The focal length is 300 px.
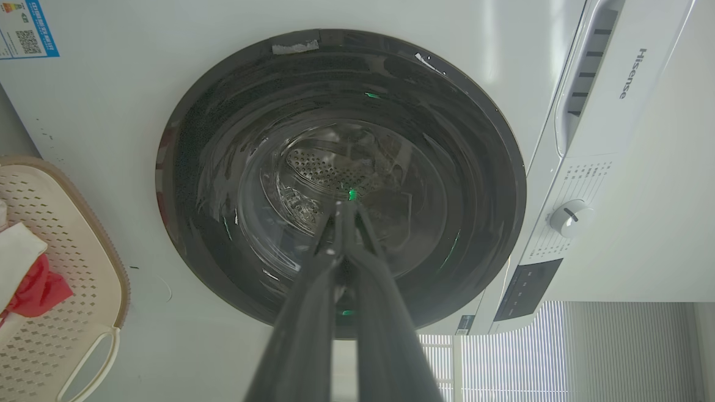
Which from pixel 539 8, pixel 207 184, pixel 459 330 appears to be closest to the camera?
pixel 539 8

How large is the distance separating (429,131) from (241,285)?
0.381 metres

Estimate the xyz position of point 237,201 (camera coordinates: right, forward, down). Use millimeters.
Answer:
(-176, 435, 1)

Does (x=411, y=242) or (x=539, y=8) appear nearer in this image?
(x=539, y=8)

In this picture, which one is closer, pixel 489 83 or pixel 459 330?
pixel 489 83

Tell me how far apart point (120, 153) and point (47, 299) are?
23.1 cm

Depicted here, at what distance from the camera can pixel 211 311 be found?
2.011 feet

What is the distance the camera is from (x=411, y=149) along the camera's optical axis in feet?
1.293

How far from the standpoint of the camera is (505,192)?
0.383m

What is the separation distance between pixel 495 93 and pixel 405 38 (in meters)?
0.123

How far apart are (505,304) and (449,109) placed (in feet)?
1.535

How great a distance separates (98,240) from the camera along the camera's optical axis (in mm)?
414

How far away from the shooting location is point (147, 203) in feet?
1.513

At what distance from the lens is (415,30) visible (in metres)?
0.306

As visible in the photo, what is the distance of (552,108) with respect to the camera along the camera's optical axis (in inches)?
13.92

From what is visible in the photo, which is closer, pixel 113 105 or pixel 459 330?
pixel 113 105

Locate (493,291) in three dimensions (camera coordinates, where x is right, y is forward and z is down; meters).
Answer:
(0.259, 0.579, 0.173)

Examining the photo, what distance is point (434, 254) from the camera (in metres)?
0.466

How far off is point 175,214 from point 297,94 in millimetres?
252

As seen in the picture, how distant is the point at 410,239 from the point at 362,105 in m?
0.236

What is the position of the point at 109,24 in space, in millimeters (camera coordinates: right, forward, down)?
(-284, 318, -203)

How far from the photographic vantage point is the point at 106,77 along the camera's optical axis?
0.352 m

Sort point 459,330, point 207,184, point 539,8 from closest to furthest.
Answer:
1. point 539,8
2. point 207,184
3. point 459,330
